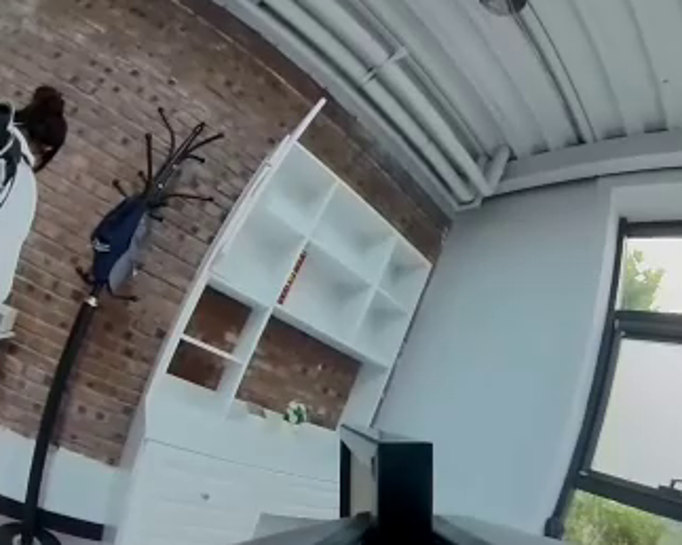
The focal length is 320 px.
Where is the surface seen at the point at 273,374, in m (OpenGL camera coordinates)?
(-0.364, -0.519, -1.608)

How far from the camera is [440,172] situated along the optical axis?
6.750 feet

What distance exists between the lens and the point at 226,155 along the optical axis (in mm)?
1603

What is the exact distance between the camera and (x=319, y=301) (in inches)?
67.82

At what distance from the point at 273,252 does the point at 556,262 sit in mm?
1521

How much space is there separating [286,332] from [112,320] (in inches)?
32.22

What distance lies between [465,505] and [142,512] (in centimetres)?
137.9

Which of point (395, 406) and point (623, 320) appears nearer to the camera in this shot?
point (623, 320)

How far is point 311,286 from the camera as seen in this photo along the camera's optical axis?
1.704m

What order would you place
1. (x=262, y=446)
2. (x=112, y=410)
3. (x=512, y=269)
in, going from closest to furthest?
(x=262, y=446)
(x=112, y=410)
(x=512, y=269)

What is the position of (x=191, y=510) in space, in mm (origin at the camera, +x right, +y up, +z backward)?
(-458, -635, -715)

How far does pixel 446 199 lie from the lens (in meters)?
2.252

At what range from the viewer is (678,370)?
994 mm

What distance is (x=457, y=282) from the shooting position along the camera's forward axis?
82.02 inches

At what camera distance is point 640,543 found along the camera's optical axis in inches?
27.45

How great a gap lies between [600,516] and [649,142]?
2069 mm

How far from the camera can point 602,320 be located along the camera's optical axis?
134.6 cm

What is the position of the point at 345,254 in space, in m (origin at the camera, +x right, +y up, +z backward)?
(0.022, 0.100, -1.811)

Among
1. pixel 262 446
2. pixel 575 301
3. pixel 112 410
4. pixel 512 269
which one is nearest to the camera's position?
pixel 262 446

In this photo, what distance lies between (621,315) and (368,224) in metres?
1.476

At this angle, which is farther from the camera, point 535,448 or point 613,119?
point 613,119

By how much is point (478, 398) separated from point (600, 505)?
2.808ft
